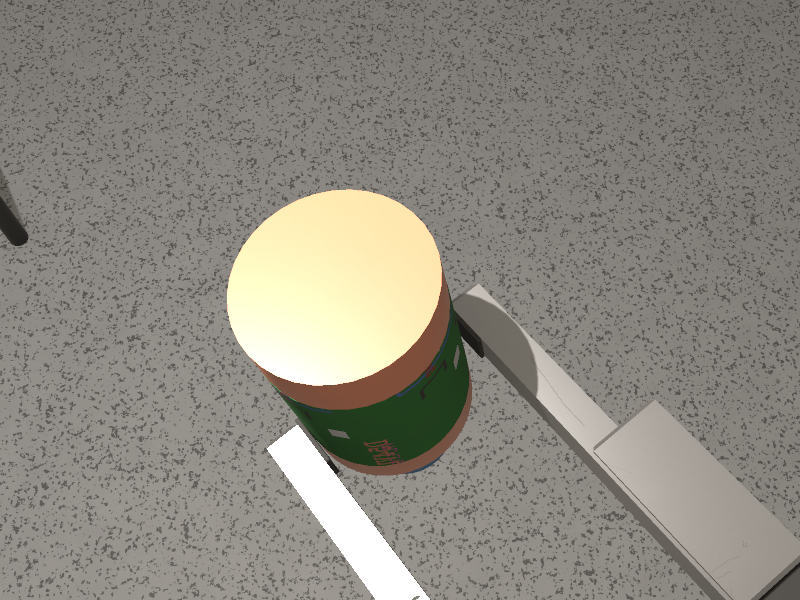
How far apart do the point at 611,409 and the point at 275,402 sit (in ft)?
1.541

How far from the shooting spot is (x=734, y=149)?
1.448m

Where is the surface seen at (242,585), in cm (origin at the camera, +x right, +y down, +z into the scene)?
(-20.1, 36.5, 114.8)

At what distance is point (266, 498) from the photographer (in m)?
1.196

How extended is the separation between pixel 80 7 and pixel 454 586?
1150mm

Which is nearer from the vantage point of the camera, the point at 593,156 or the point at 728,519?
the point at 728,519

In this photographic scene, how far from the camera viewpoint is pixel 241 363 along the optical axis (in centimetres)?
127.8

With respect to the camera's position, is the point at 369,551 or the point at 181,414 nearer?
the point at 369,551

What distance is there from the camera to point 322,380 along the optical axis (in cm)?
18.5

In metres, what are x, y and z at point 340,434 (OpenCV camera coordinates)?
(-0.014, 0.032, 0.215)

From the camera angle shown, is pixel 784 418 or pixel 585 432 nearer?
pixel 585 432

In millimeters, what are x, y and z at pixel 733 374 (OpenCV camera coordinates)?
(476, 106, 1280)

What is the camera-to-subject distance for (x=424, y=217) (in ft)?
4.546

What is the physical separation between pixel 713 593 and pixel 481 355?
80 millimetres

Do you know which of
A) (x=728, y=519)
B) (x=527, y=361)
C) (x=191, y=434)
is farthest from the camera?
(x=191, y=434)

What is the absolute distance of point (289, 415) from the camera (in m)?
1.246

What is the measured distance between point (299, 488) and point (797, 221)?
1.344 m

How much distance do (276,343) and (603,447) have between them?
82 mm

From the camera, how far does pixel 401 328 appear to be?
0.615ft

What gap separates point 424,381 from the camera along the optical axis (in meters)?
0.202

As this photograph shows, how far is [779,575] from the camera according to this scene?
19.4 cm

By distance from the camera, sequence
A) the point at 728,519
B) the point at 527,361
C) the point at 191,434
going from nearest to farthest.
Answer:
the point at 728,519 → the point at 527,361 → the point at 191,434
